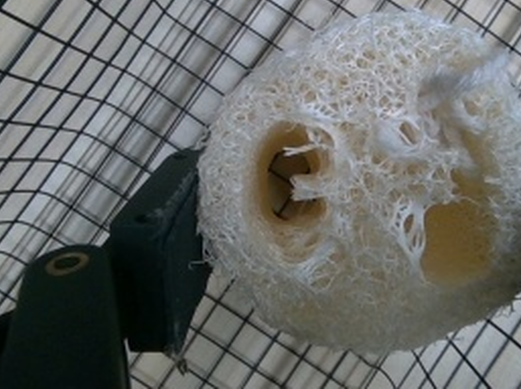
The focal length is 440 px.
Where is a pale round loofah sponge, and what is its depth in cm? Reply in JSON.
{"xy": [376, 191], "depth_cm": 7.4}
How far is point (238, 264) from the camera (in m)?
0.08
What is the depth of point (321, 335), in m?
0.08
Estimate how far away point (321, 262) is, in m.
0.07
